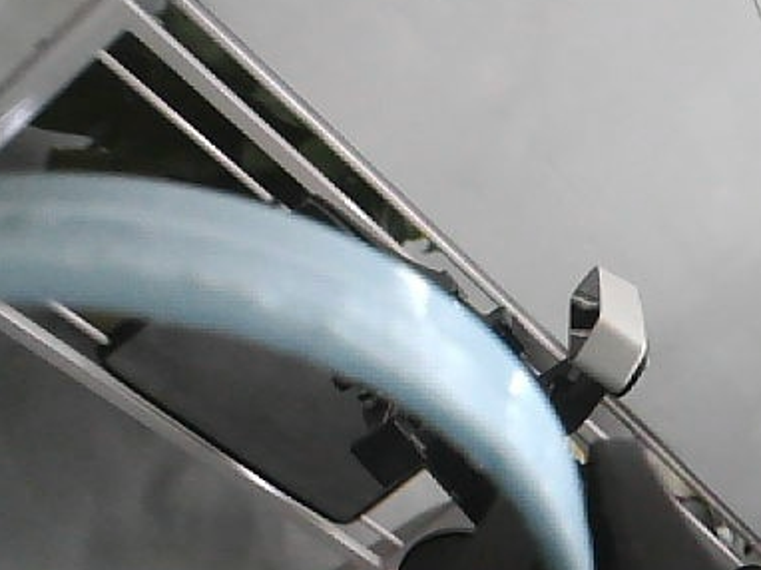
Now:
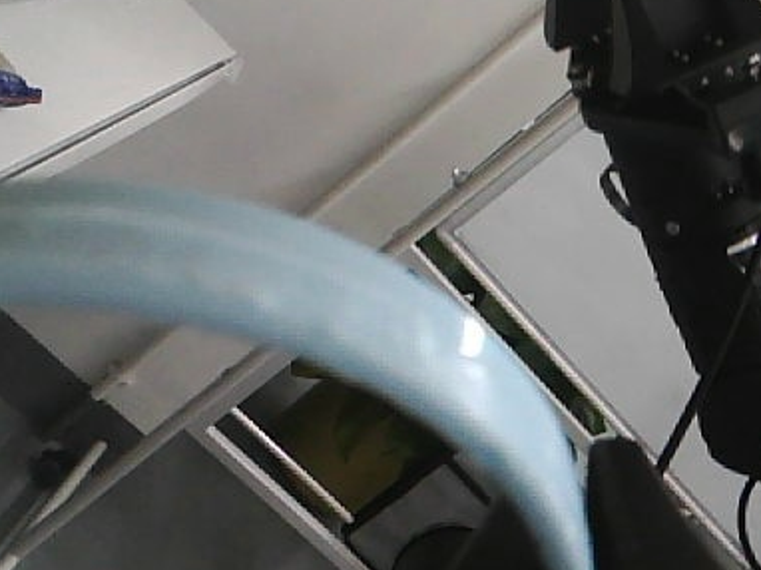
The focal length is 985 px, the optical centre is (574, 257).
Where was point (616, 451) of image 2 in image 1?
on the gripper
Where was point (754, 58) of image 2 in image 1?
moved
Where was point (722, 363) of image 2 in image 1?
moved
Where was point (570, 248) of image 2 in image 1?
[338, 2]
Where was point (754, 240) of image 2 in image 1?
moved
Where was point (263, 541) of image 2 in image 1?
[40, 370]
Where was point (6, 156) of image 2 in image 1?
out of view
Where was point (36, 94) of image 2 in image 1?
out of view
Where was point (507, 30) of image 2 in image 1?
out of view
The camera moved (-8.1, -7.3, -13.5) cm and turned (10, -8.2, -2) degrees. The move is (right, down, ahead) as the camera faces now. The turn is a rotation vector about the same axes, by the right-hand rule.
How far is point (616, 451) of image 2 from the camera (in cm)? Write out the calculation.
Same point in image 1: it moves with the camera, so can't triangulate
Estimated depth: about 11.3 cm
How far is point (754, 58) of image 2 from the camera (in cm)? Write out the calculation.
Same point in image 1: it moved, so can't triangulate
Estimated depth: about 33.1 cm
